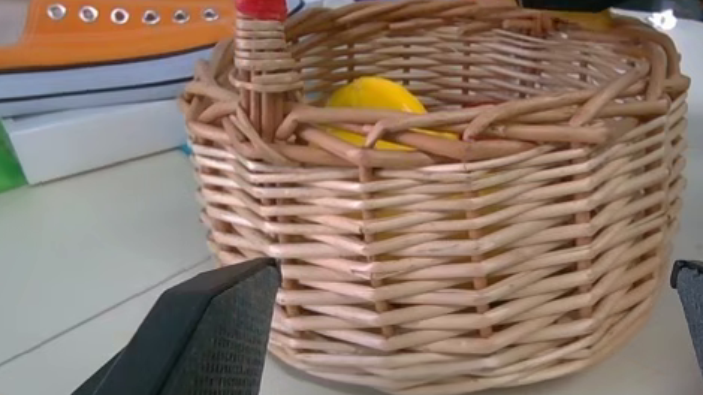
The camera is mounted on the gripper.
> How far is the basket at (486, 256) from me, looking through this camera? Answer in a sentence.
The estimated depth of the basket at (486, 256) from the camera is 7.0 in.
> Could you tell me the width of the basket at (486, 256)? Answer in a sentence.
The physical width of the basket at (486, 256) comes out to 6.6 in.
